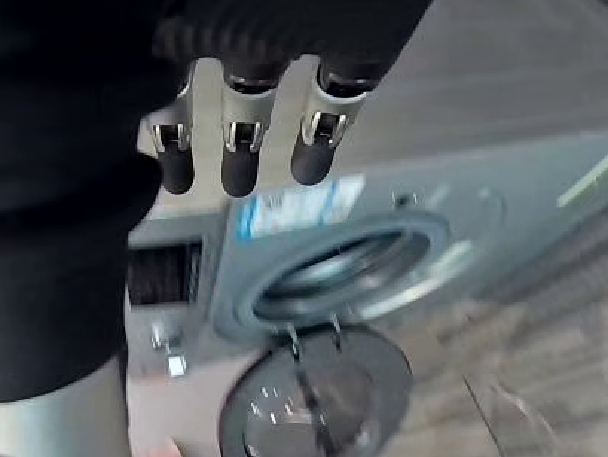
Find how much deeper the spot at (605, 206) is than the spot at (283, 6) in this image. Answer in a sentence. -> The range offset of the spot at (605, 206) beyond the spot at (283, 6) is 0.756 meters.
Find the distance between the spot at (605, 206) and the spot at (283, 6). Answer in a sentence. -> The vector from the spot at (605, 206) to the spot at (283, 6) has a length of 0.901 meters.
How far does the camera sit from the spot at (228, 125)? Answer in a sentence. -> Looking through the camera, the spot at (228, 125) is about 0.161 meters away.
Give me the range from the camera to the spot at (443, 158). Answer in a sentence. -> The spot at (443, 158) has a depth from the camera of 0.532 meters.
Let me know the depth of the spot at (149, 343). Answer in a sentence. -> From the lens, the spot at (149, 343) is about 0.700 meters away.
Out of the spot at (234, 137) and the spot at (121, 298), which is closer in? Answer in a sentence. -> Of the spot at (234, 137) and the spot at (121, 298), the lower depth value goes to the spot at (121, 298).
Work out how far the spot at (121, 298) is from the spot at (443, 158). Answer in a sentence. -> The actual distance between the spot at (121, 298) and the spot at (443, 158) is close to 0.507 meters.
